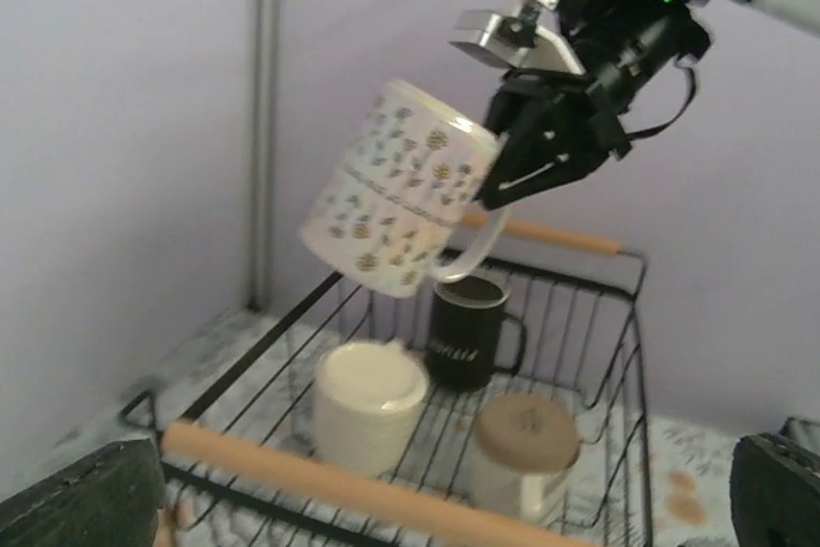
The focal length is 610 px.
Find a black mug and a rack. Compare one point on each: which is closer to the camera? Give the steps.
Black mug: at (469, 313), depth ≈ 64.7 cm
Rack: at (275, 542), depth ≈ 50.6 cm
Depths: 50.6 < 64.7
Closer to the camera: rack
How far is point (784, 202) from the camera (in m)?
0.678
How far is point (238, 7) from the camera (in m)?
0.710
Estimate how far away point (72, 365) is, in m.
0.575
